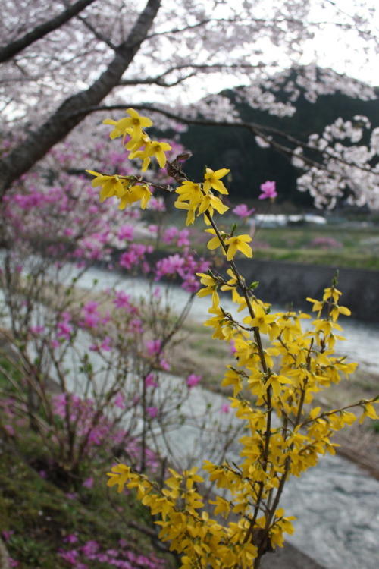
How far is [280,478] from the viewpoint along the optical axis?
1.26 metres

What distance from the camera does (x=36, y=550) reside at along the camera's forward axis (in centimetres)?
212

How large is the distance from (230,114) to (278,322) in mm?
5536

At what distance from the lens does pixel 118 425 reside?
3.60 meters

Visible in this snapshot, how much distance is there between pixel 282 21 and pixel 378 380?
489 cm

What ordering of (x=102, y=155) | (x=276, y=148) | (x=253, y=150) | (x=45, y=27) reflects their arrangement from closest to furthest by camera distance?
(x=45, y=27) < (x=276, y=148) < (x=102, y=155) < (x=253, y=150)

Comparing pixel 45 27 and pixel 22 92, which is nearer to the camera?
pixel 45 27

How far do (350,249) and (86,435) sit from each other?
1547 centimetres

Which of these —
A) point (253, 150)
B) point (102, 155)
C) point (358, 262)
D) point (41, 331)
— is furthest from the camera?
point (253, 150)

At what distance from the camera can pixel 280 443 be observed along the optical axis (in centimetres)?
113

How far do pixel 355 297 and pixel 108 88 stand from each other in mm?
11387

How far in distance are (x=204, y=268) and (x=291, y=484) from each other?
2.31m

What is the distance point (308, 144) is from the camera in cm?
320

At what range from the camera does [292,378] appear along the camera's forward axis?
123cm

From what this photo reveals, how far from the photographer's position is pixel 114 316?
3098 mm

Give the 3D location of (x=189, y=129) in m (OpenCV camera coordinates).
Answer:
(0.02, -8.68, 25.28)

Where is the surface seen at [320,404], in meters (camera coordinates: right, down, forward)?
(1.54, 1.41, 5.30)

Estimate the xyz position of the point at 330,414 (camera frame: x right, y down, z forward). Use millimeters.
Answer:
(379, 349, 1211)

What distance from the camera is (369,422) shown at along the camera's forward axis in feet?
16.2

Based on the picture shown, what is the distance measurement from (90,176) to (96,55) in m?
1.51

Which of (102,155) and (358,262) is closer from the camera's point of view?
(102,155)

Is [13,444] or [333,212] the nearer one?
[13,444]

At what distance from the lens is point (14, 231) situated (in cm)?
476
